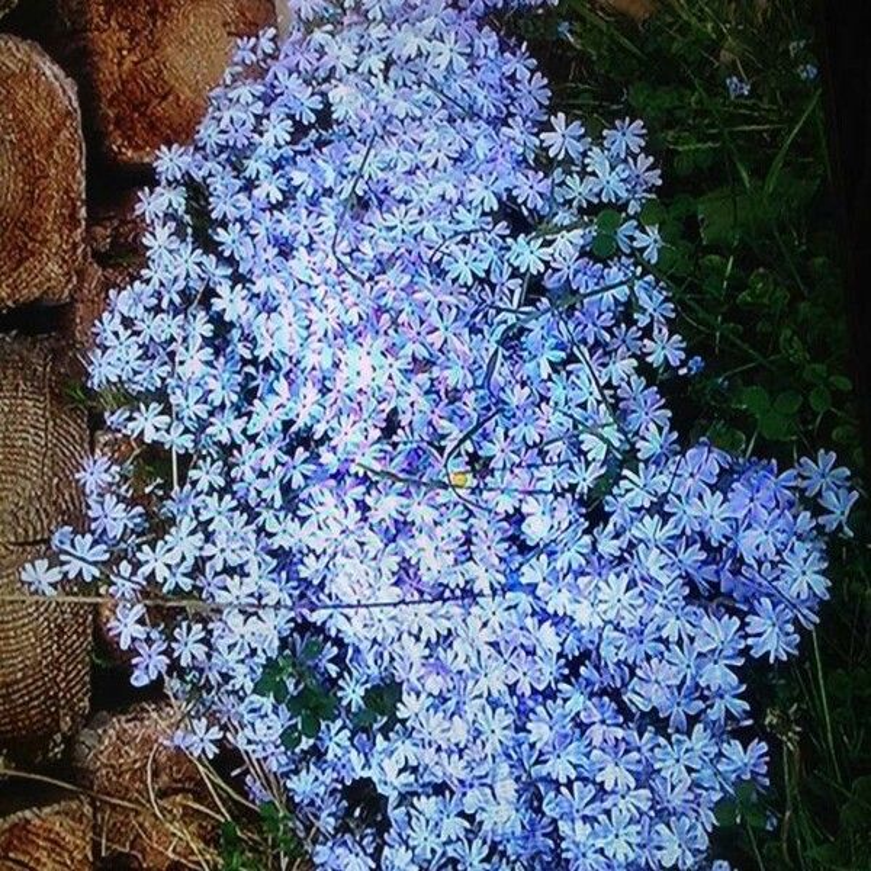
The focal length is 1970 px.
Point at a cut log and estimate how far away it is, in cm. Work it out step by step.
Position in the image: (147, 787)
Edge pixels: (112, 714), (176, 865)
Apparent span = √((176 − 112)² + (865 − 714)²) = 164 px
Actual span ≈ 9.5 cm
Depth = focal length × actual span ÷ apparent span = 1970 × 9.5 ÷ 164 = 114.1 cm
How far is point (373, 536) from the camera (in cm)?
102.9
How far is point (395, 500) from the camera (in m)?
1.020
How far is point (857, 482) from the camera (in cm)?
95.9
